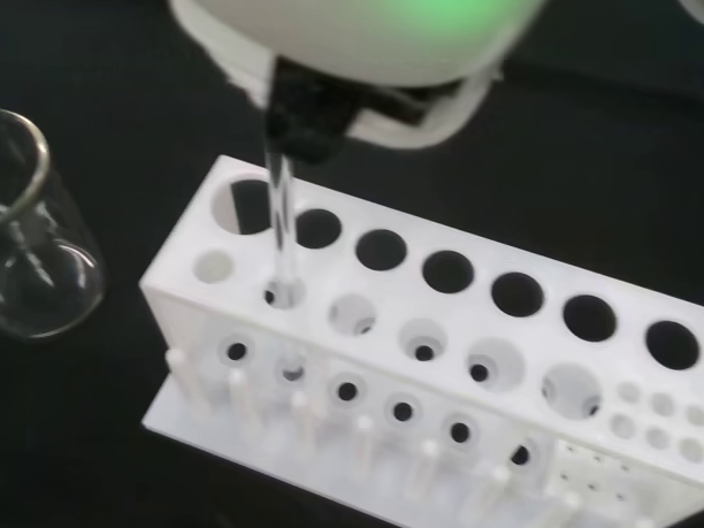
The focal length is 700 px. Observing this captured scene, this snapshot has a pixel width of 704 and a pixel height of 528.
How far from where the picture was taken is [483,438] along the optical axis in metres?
0.34

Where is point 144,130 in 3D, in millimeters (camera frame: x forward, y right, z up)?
(432, -126, 81)

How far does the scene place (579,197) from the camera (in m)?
0.41

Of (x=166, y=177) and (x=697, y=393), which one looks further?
(x=166, y=177)

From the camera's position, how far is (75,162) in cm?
41.8

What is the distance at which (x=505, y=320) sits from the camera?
280 mm

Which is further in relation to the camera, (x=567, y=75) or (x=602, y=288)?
(x=567, y=75)

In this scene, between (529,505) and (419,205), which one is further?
(419,205)

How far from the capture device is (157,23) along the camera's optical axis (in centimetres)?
48.0

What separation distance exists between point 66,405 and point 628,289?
262 mm

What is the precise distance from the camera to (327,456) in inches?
13.16

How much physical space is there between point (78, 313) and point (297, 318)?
0.15 metres

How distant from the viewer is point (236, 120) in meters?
0.44

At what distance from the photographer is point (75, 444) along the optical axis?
333 mm

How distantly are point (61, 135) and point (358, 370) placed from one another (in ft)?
0.76

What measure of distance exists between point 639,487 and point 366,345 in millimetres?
140

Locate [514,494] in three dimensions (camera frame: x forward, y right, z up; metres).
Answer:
(0.322, 0.074, -0.105)
